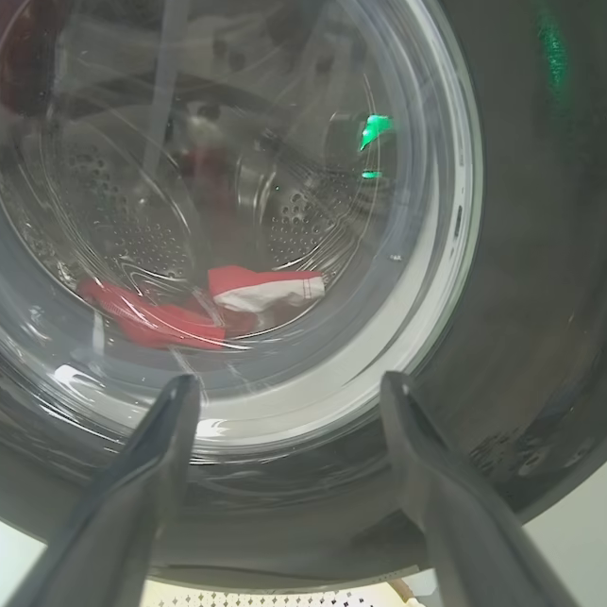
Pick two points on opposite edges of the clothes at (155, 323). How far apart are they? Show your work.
Physical span ≈ 11.2 cm
Opposite edges: (96, 304), (222, 346)
Apparent span = √((222 - 96)² + (346 - 304)²) = 133 px
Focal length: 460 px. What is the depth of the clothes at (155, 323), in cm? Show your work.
Distance from the camera = focal length · physical span / apparent span = 460 · 11.2 / 133 = 38.7 cm
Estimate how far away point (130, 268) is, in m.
0.39
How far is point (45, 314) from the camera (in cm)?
34.1
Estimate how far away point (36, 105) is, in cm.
29.8
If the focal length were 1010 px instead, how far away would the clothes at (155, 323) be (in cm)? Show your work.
Distance from the camera = focal length · physical span / apparent span = 1010 · 11.2 / 133 = 85.1 cm
